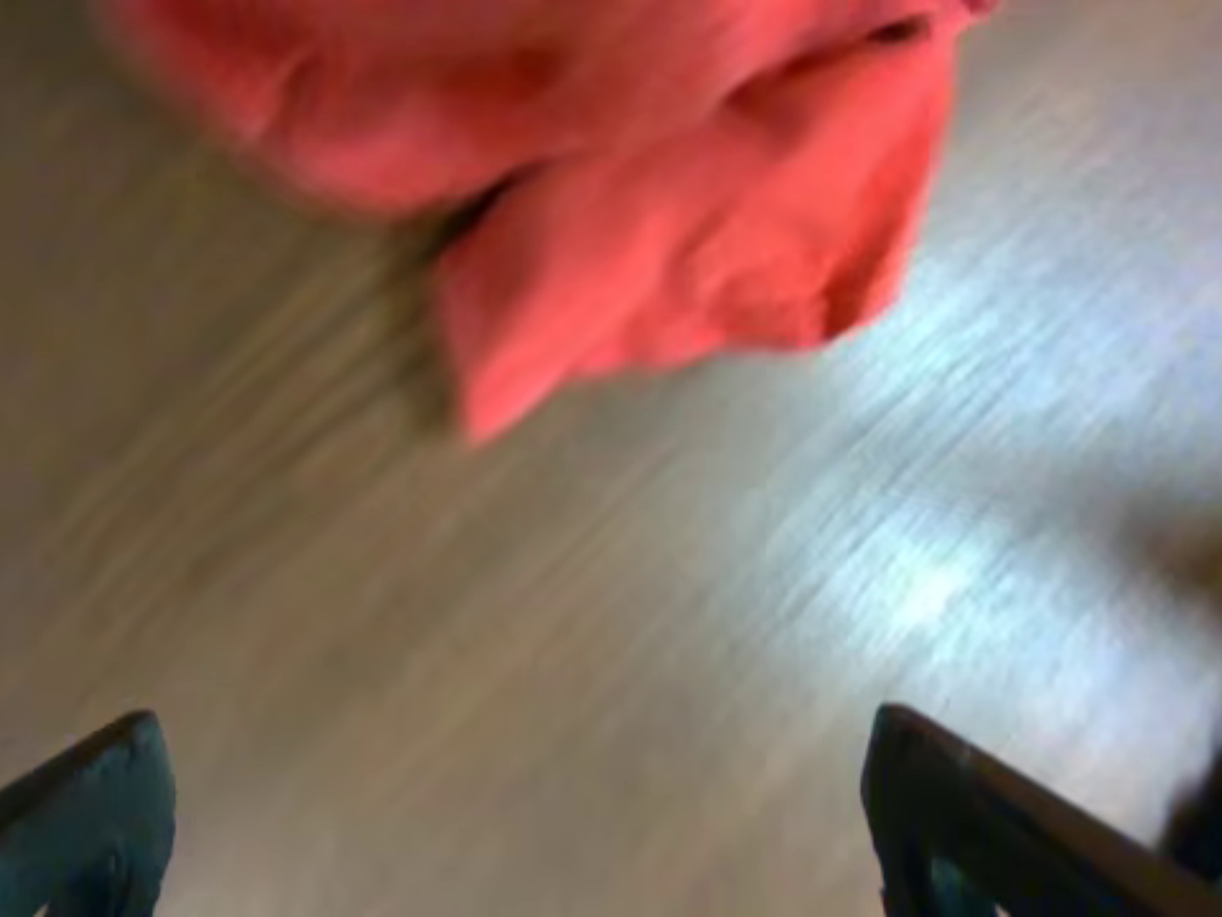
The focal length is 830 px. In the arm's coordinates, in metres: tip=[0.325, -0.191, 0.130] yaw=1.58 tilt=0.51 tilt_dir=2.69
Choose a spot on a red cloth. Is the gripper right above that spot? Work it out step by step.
Red cloth: at (706, 131)
Where the gripper would land: (400, 577)
Error right in the picture ≈ 0.075 m
Error up in the picture ≈ 0.119 m
Picture right, in the arm's axes = (cos(yaw), sin(yaw)) = (cos(1.58), sin(1.58)) = (-0.009, 1.000)
Picture up, in the arm's axes = (-sin(yaw), cos(yaw)) = (-1.000, -0.009)
Move = error right * picture right + error up * picture up = 0.075 * (-0.009, 1.000) + 0.119 * (-1.000, -0.009) = (-0.120, 0.074) m
New position = tip + move = (0.325, -0.191) + (-0.120, 0.074) = (0.205, -0.117) m
Length of the move = sqrt((-0.120)^2 + 0.074^2) = 0.141 m
Lined up (within 0.02 m)? 0.141 >= 0.02, so no
